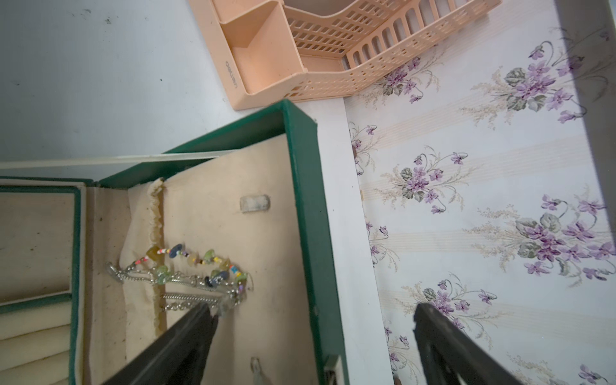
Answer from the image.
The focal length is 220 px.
(1) remaining fingertip advance to the peach file organizer @ (283, 52) in centimetres? Reply in plain English.
Solution: The approach-axis offset between the TCP and the peach file organizer @ (283, 52) is 26.3 centimeters.
(2) Right or left: which way to slide the gripper toward the peach file organizer @ (283, 52)? Reply in plain English.
Solution: To center on the peach file organizer @ (283, 52), the arm must translate left.
(3) From the wrist camera's point of view, how high or low is the peach file organizer @ (283, 52) relative to the gripper's aim in centimetres? Reply in plain English.
Solution: Aligning the fingers with the peach file organizer @ (283, 52), as seen in the wrist camera, takes a vertical move of 11.3 centimeters up.
